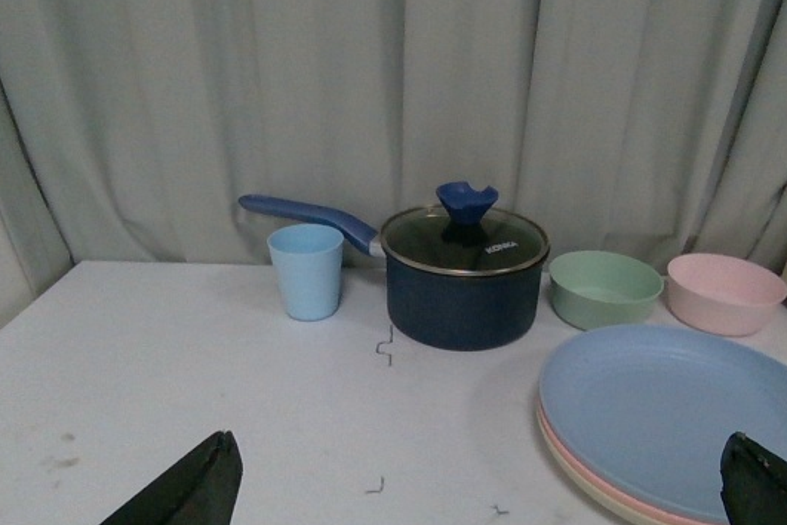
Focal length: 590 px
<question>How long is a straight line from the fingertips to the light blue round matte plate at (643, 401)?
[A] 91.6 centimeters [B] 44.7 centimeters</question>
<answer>[B]</answer>
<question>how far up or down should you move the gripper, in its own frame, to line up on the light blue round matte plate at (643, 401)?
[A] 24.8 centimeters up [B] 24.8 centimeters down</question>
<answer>[B]</answer>
